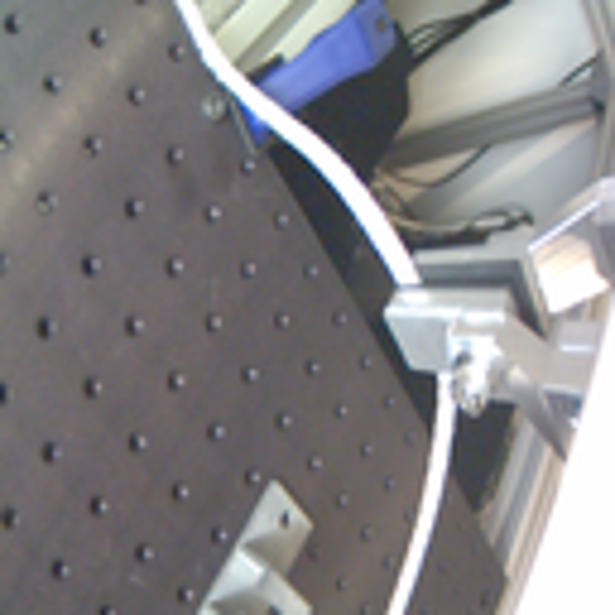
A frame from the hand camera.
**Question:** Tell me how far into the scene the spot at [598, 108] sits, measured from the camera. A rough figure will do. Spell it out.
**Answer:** twenty-nine inches

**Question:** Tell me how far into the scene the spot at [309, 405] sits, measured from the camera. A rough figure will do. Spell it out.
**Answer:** nine inches

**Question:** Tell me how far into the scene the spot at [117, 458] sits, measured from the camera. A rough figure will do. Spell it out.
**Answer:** seven inches

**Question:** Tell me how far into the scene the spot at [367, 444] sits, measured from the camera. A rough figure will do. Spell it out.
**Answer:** ten inches

